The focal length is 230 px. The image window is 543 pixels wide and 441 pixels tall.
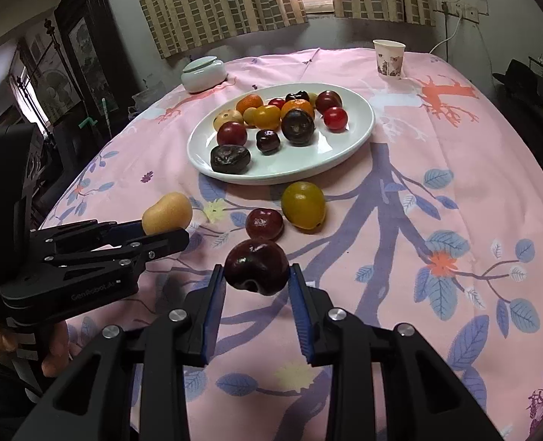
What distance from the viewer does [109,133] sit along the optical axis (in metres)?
1.44

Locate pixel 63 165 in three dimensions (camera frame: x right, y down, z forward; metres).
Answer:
(-1.904, -0.486, 1.462)

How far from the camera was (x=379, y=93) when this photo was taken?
13.63 inches

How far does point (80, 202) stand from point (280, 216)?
1.329 ft

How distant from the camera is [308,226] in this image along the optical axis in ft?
0.63

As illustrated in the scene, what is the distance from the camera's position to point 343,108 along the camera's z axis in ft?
1.00

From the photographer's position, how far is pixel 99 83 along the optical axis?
1.16 metres

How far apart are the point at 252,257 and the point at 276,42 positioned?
1.29m

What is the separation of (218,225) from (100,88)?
1.85 m

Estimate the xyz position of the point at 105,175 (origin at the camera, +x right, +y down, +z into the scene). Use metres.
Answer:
(-0.336, -0.090, 0.380)

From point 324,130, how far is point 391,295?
226 millimetres

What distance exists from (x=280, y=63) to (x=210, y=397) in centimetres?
72.4

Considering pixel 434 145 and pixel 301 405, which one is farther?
pixel 434 145

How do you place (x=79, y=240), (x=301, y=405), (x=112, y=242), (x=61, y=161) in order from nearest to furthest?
(x=301, y=405) → (x=79, y=240) → (x=112, y=242) → (x=61, y=161)

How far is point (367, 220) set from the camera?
0.643 ft

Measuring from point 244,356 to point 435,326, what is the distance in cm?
13.5

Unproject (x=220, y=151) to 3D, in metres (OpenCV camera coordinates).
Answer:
(-0.059, -0.080, 0.260)

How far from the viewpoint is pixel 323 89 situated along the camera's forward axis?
0.34 meters

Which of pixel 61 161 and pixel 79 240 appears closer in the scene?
pixel 79 240

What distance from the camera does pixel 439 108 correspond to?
0.28 meters

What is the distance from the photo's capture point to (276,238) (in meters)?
0.21

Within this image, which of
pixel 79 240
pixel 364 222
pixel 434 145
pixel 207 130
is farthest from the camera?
pixel 207 130

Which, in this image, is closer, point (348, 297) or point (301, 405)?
point (301, 405)
